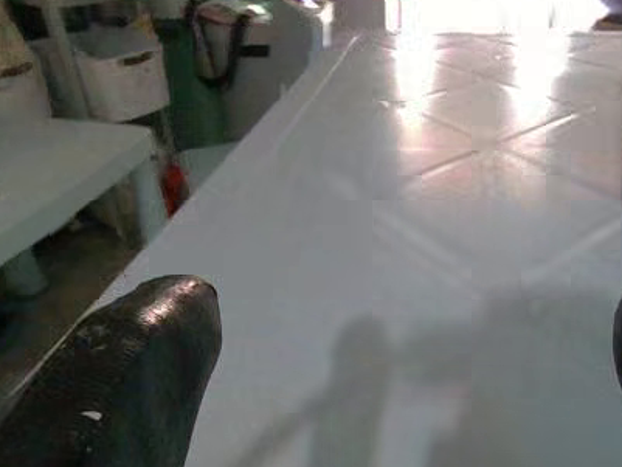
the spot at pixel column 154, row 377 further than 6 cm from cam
yes

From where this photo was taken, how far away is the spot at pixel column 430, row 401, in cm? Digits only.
20.8

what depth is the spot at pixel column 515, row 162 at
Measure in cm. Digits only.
37.5

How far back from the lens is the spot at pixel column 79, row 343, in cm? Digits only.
7.7

